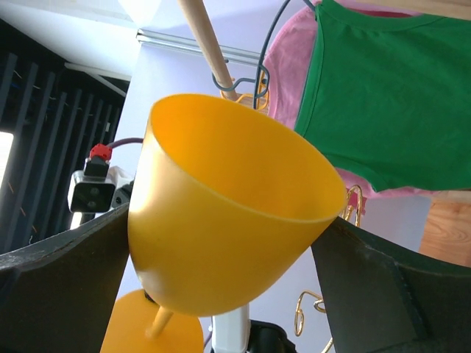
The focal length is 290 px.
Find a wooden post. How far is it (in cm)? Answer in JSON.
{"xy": [203, 27], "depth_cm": 36.3}
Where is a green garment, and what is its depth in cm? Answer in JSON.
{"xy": [385, 110], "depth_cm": 49.7}
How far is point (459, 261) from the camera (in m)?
0.590
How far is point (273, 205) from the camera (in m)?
0.151
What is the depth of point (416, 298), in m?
0.062
